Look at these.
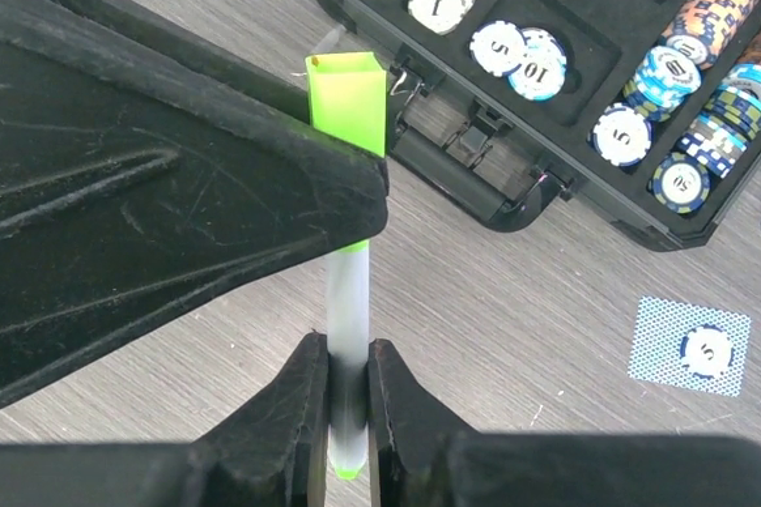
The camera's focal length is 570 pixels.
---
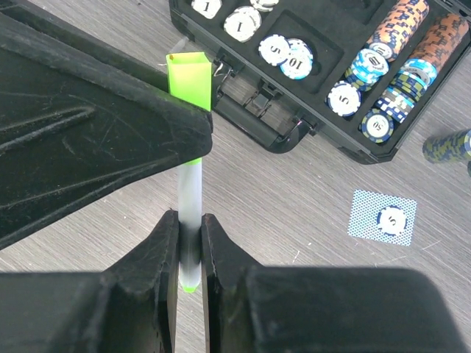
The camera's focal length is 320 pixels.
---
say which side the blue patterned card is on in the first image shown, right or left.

right

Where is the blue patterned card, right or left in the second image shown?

right

